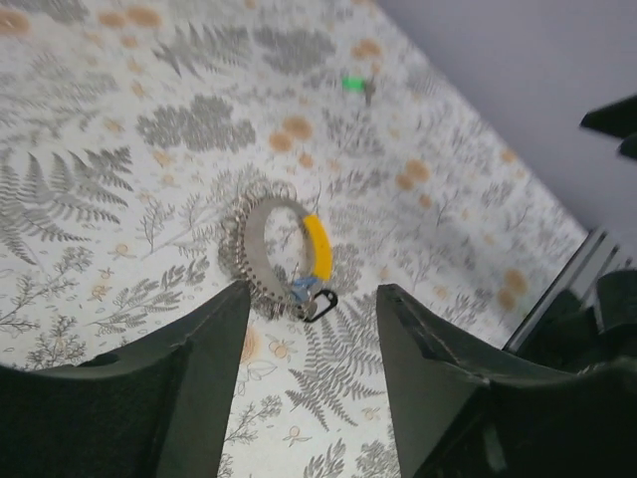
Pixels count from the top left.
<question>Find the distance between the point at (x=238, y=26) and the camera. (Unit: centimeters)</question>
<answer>Somewhere near 55 centimeters.</answer>
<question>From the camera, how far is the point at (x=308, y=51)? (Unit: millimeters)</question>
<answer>Roughly 588 millimeters.</answer>
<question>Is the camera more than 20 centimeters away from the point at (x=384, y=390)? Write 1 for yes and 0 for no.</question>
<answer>1</answer>
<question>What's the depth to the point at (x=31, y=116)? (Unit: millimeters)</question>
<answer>About 362 millimeters from the camera.</answer>
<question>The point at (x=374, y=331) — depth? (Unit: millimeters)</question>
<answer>Maybe 398 millimeters.</answer>
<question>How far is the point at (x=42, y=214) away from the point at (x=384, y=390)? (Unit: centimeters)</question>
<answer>Somewhere around 34 centimeters.</answer>
